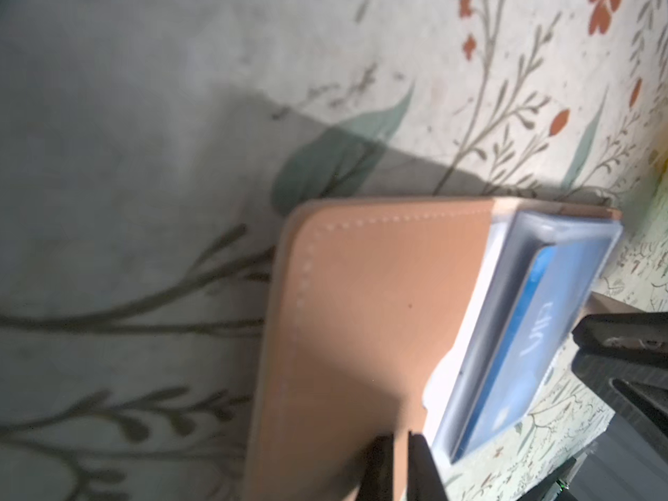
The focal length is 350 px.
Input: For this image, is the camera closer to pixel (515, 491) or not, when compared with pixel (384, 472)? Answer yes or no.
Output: no
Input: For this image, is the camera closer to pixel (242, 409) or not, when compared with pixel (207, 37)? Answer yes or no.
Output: no
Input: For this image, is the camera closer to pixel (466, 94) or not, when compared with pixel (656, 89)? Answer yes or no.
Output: yes
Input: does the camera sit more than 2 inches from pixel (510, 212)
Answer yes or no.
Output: yes
